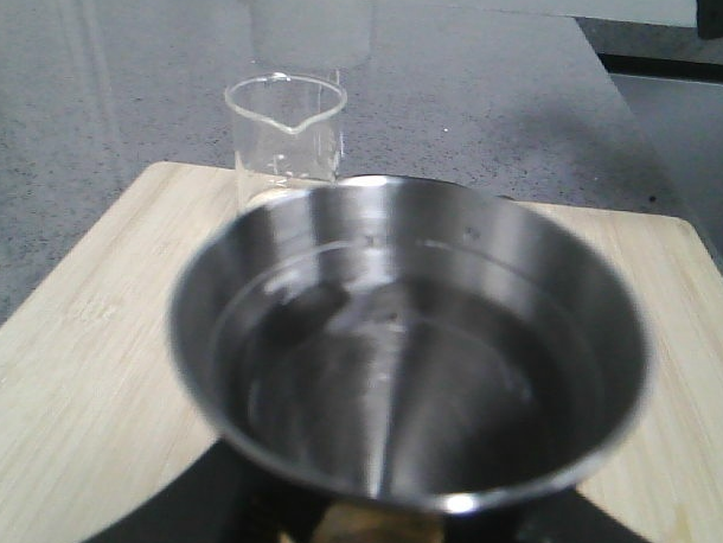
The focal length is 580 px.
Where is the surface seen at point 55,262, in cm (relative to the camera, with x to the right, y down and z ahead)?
(-13.9, -0.4, 26.9)

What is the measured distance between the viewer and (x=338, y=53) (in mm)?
519

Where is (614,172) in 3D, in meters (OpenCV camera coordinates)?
(0.160, -0.063, 0.369)

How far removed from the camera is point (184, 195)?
0.287 m

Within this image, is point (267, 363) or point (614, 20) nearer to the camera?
point (267, 363)

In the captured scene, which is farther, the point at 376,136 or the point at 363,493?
the point at 376,136

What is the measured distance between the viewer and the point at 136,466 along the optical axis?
0.174 meters

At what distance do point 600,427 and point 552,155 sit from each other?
315 millimetres

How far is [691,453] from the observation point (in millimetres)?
185

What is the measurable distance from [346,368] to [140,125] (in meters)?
0.312

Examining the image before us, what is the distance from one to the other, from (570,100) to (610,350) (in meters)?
0.407

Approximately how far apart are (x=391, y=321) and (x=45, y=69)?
435mm

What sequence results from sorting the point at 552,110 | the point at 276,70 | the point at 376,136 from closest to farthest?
the point at 376,136 < the point at 552,110 < the point at 276,70

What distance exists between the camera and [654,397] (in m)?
0.202

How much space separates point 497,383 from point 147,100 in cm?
37.1

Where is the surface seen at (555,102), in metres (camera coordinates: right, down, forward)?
(0.153, -0.133, 0.456)

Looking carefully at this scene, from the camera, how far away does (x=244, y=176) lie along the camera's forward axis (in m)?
0.245

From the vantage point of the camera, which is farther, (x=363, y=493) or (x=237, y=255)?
(x=237, y=255)

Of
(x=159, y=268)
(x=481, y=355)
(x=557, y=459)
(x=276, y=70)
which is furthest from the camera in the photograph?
(x=276, y=70)

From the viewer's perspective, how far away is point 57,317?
0.716ft

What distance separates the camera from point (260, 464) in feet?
0.230

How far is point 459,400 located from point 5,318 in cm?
19.9

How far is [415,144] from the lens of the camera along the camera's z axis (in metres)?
0.385
